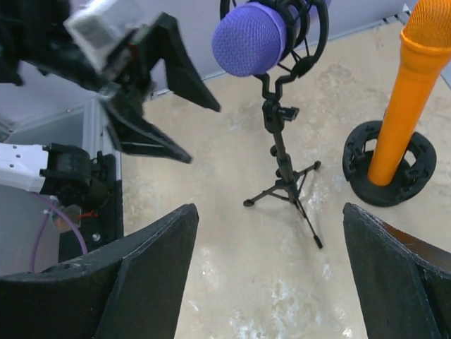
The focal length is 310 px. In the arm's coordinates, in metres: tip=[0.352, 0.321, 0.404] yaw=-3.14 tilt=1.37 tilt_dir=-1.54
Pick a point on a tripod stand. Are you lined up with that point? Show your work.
Tripod stand: at (279, 114)
Where the gripper would land if lowered vertically: (304, 320)
Gap right in the image ≈ -0.003 m
Gap up in the image ≈ 0.159 m
Image right, in the arm's axes = (cos(yaw), sin(yaw)) = (cos(-3.14), sin(-3.14)) = (-1.000, -0.002)
Image up, in the arm's axes = (-sin(yaw), cos(yaw)) = (0.002, -1.000)
Move = gap right · image right + gap up · image up = -0.003 · (-1.000, -0.002) + 0.159 · (0.002, -1.000) = (0.003, -0.159) m
Goal = tip + move = (0.352, 0.321) + (0.003, -0.159) = (0.355, 0.162) m
Distance to move = √(0.003² + (-0.159)²) = 0.159 m
Lined up (within 0.02 m)? 0.159 ≥ 0.02, so no
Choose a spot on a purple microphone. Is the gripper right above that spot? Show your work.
Purple microphone: at (249, 34)
Where the gripper would land if lowered vertically: (304, 320)
Gap right in the image ≈ -0.011 m
Gap up in the image ≈ 0.134 m
Image right, in the arm's axes = (cos(yaw), sin(yaw)) = (cos(-3.14), sin(-3.14)) = (-1.000, -0.002)
Image up, in the arm's axes = (-sin(yaw), cos(yaw)) = (0.002, -1.000)
Move = gap right · image right + gap up · image up = -0.011 · (-1.000, -0.002) + 0.134 · (0.002, -1.000) = (0.011, -0.134) m
Goal = tip + move = (0.352, 0.321) + (0.011, -0.134) = (0.363, 0.187) m
Distance to move = √(0.011² + (-0.134)²) = 0.134 m
Lined up (within 0.02 m)? 0.134 ≥ 0.02, so no
